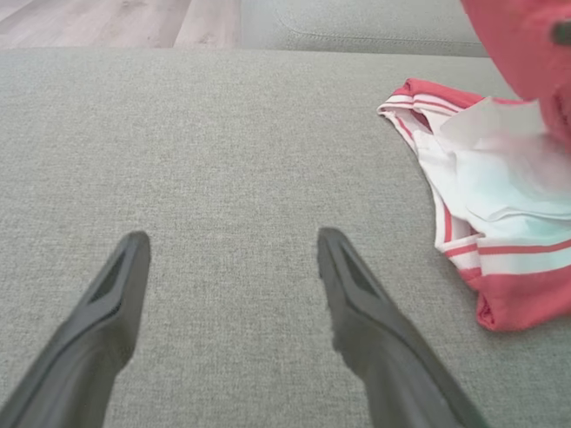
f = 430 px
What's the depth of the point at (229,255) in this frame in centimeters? Approximately 21.8 cm
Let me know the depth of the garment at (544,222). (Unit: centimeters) Approximately 23.2 cm
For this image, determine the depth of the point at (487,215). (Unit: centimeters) Approximately 23.2 cm
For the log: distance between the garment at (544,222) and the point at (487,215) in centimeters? Approximately 2.8 cm
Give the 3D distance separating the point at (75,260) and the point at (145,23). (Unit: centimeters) Approximately 173.9 cm
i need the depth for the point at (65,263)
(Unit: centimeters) Approximately 20.2 cm
